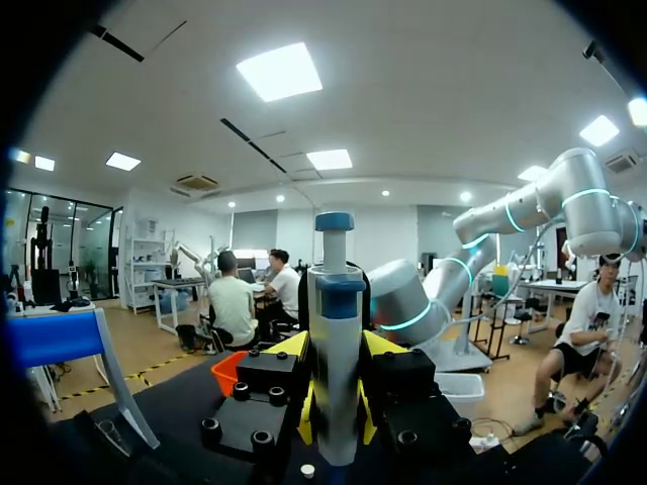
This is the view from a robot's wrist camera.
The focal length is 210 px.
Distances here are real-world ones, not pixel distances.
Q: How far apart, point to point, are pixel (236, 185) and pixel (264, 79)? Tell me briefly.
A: Approximately 3.01 metres.
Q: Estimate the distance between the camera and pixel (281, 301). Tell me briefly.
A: Maybe 2.38 metres.
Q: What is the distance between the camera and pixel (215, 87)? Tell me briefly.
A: Somewhere near 1.28 metres.
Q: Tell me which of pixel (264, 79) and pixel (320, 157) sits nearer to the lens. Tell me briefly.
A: pixel (264, 79)
